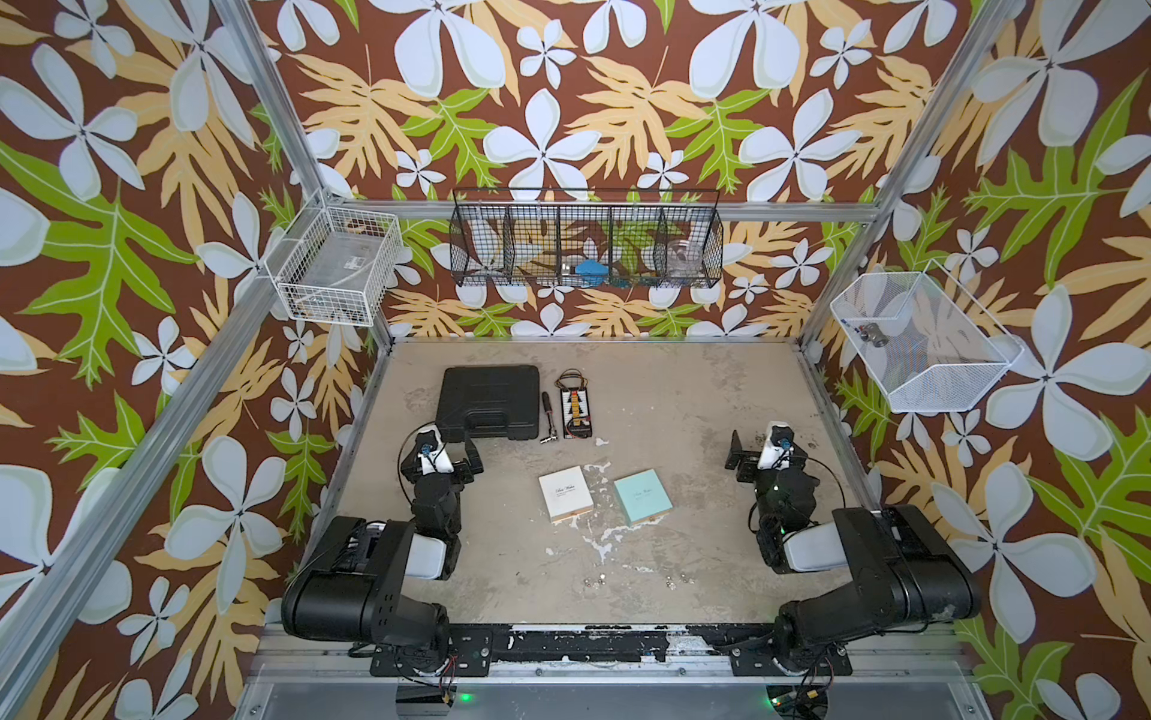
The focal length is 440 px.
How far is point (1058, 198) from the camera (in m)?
0.609
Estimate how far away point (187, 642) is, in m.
0.615
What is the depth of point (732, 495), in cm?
94.6
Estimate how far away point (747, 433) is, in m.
1.048
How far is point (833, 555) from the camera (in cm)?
57.5
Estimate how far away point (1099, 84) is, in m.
0.563
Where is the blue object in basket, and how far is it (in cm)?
(593, 272), 96.5 cm
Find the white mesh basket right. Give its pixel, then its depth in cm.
(928, 345), 83.3 cm
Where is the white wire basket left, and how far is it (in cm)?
(333, 264), 86.1 cm
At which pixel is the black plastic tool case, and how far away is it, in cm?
(475, 401), 103.5 cm
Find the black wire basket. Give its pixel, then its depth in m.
(508, 237), 0.984 m
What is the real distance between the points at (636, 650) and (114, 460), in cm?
79.0
